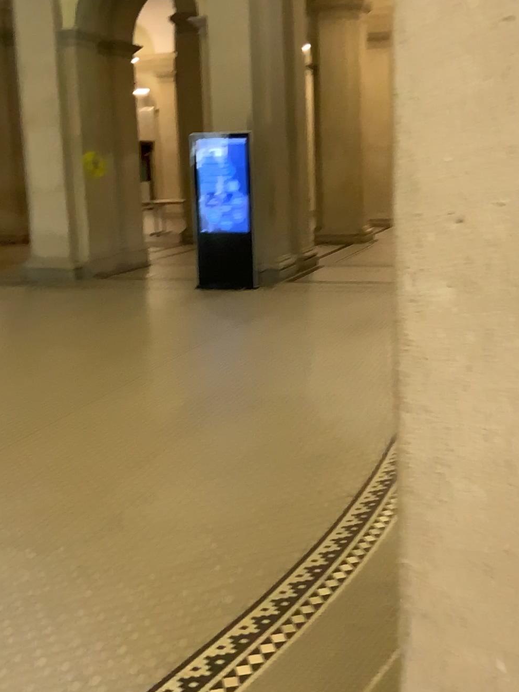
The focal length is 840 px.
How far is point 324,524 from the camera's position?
3.34 meters

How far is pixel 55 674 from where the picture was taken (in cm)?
242

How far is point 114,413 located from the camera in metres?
4.80

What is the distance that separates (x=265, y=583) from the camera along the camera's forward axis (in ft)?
9.46

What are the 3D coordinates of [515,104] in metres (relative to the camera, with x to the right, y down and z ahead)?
(0.31, -0.29, 1.00)

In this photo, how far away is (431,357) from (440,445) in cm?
12

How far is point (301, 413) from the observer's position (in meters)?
4.74

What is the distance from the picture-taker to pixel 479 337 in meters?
1.10

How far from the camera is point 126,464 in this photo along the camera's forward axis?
4.06 metres

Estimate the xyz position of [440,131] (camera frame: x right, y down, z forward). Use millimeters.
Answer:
(238, -282, 1088)

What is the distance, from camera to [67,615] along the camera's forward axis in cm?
273

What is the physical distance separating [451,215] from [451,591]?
53 centimetres

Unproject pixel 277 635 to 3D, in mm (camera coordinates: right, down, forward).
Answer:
(55, 861, 2575)

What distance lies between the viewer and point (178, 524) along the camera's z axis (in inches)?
133
